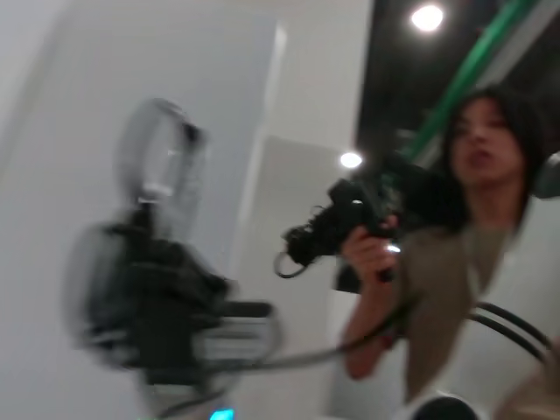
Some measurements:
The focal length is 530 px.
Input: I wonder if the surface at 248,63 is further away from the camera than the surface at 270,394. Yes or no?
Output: No
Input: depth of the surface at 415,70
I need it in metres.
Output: About 3.88 m
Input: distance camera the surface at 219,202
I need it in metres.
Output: About 0.84 m
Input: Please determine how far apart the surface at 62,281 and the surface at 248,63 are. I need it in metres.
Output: About 0.48 m
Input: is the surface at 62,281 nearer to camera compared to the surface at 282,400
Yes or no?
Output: Yes
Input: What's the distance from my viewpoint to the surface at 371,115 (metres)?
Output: About 4.25 m
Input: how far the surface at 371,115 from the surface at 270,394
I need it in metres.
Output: About 3.16 m
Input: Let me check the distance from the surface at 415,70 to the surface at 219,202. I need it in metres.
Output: About 3.39 m
